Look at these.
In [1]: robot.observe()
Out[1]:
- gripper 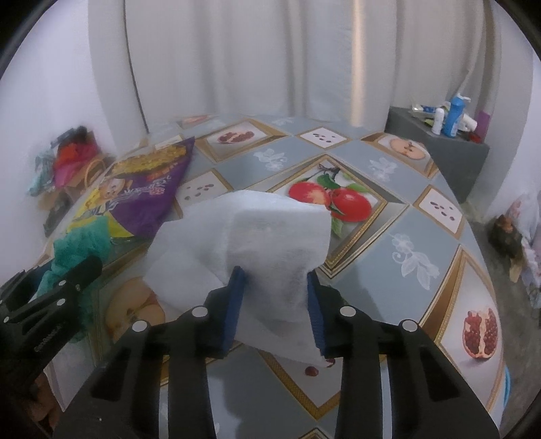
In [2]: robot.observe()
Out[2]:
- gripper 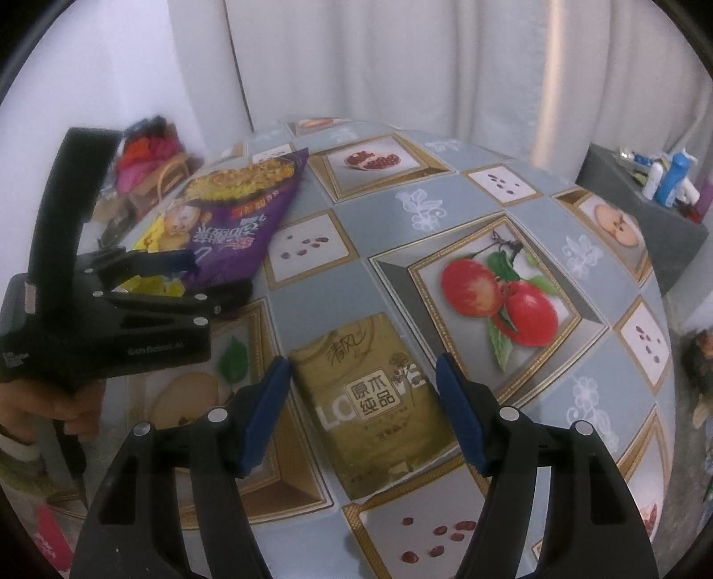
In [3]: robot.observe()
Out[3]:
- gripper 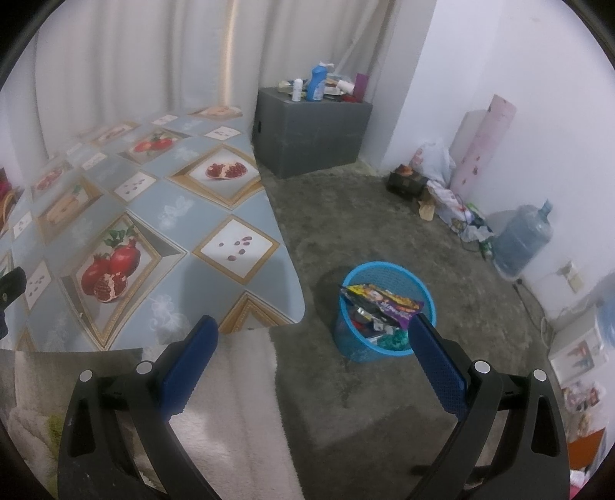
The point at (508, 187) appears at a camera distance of 99.0 cm.
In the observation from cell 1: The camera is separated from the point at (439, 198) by 19.4 cm.
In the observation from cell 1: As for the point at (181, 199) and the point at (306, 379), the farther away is the point at (181, 199).
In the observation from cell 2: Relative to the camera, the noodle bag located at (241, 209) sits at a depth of 20.1 cm.
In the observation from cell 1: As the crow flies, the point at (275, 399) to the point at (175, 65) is 120.5 cm.
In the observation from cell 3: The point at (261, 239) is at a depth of 23.2 cm.
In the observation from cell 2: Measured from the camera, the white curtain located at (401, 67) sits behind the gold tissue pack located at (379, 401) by 54.7 cm.
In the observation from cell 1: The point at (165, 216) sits 19.5 cm from the camera.
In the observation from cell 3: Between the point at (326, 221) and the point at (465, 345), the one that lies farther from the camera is the point at (326, 221).
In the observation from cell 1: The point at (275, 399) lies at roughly 8.6 cm from the camera.
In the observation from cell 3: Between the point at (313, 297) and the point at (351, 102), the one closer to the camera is the point at (313, 297).
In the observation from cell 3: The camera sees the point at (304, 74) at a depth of 102.7 cm.
